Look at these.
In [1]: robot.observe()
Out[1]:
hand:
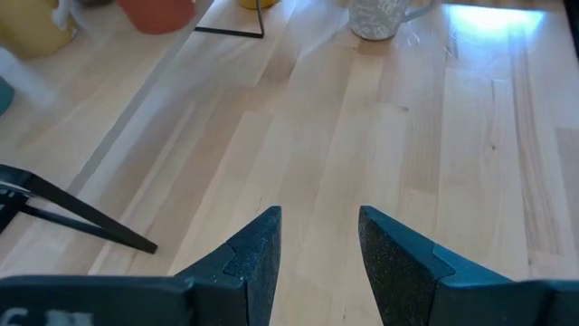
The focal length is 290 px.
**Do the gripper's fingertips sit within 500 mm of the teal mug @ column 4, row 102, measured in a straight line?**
Yes.

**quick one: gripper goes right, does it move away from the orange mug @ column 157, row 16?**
Yes.

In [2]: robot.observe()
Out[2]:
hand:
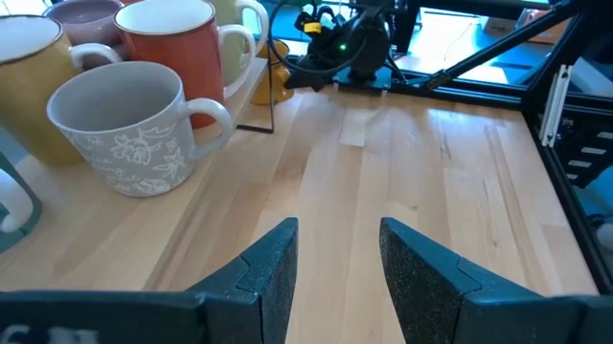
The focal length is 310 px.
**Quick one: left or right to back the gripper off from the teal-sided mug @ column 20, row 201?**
Right.

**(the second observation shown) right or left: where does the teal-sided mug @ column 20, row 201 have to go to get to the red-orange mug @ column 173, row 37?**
Right.

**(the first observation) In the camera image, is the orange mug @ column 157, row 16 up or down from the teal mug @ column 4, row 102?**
Up.

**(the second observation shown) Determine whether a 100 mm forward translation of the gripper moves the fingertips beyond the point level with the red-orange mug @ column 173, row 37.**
No.

